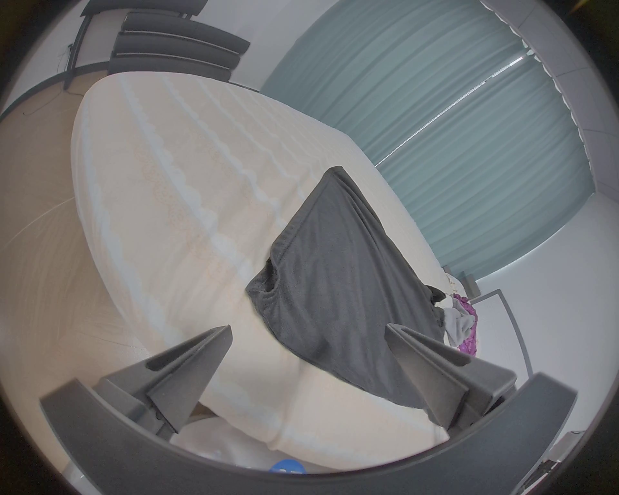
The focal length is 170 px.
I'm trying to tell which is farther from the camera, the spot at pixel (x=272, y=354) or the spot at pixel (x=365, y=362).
spot at pixel (x=365, y=362)
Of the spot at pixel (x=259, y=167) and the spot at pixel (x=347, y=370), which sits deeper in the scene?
spot at pixel (x=259, y=167)
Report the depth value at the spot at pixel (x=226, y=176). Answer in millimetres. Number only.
164
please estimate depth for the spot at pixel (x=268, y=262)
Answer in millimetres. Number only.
147
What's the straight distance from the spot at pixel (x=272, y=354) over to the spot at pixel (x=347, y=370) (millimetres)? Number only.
85
